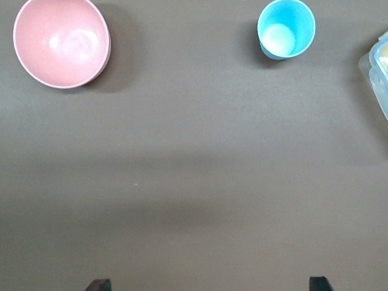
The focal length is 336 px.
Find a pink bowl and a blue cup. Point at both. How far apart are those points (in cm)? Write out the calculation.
Pink bowl: at (61, 38), depth ~ 50.0 cm
Blue cup: at (286, 27), depth ~ 50.9 cm
Difference in the image plane ~ 34.0 cm
Depth difference = 50.9 - 50.0 = 0.9 cm
Total distance = sqrt(difference in the image plane**2 + depth difference**2) = sqrt(34.0**2 + 0.9**2) = 34.0 cm
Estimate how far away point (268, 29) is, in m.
0.51
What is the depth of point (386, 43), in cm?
44.8
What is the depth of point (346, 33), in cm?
51.7
